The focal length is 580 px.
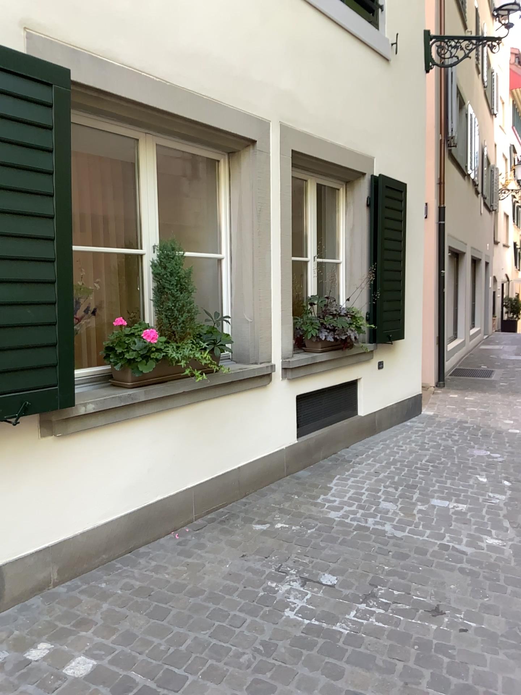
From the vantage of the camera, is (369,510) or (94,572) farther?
(369,510)

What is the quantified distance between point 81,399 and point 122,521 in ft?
2.38

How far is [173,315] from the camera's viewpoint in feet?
11.2

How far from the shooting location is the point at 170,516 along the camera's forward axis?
341cm

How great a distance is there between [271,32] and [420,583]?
3.57 m

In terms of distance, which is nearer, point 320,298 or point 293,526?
point 293,526

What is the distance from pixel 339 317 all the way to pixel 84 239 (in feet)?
7.11

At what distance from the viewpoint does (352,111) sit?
493 centimetres

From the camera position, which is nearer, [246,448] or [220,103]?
[220,103]

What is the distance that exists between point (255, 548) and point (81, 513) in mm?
947

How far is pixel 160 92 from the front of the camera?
3.17m

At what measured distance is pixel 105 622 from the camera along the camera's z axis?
2.48 metres

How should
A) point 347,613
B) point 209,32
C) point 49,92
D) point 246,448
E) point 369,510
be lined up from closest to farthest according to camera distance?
point 49,92, point 347,613, point 209,32, point 369,510, point 246,448

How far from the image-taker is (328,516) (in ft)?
11.9

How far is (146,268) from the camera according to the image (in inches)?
135

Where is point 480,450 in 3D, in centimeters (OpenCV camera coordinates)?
(186, 90, 493)

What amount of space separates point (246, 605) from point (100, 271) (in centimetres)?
268

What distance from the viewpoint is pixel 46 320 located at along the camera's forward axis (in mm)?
2520

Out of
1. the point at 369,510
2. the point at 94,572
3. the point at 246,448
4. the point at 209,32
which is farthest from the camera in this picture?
the point at 246,448

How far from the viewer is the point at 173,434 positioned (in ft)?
11.2

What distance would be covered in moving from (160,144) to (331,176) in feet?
6.31

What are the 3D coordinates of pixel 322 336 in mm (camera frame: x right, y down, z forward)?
(500, -72, 4723)

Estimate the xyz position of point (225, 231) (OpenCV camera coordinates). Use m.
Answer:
(-0.25, -0.79, 3.99)
